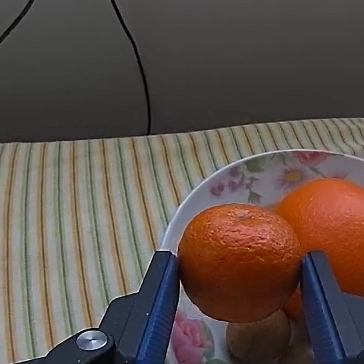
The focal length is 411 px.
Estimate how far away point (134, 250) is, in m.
0.200
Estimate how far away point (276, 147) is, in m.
0.282
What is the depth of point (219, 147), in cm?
27.0
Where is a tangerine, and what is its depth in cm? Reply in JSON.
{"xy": [240, 260], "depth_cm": 11.2}
